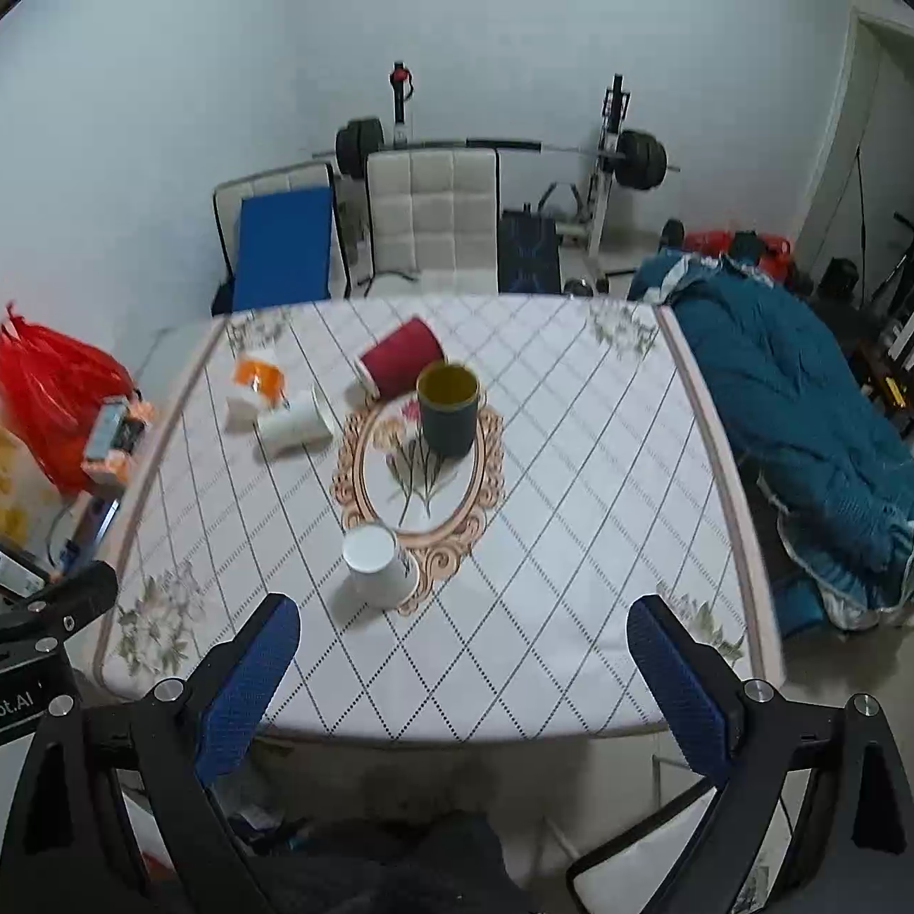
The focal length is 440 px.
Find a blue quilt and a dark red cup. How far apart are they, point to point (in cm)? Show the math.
Blue quilt: at (810, 423), depth: about 97.9 cm
Dark red cup: at (401, 358), depth: about 56.1 cm
Gap in the image plane: about 112.1 cm
Depth gap = 97.9 - 56.1 = 41.8 cm
Distance = sqrt(gap in the image plane^2 + depth gap^2) = sqrt(112.1^2 + 41.8^2) = 119.6 cm
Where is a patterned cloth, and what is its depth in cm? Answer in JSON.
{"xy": [570, 527], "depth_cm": 49.7}
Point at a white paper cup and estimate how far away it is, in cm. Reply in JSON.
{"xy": [379, 564], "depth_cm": 38.4}
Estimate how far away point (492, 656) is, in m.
0.42
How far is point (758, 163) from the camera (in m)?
1.57
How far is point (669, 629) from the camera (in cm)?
9.5
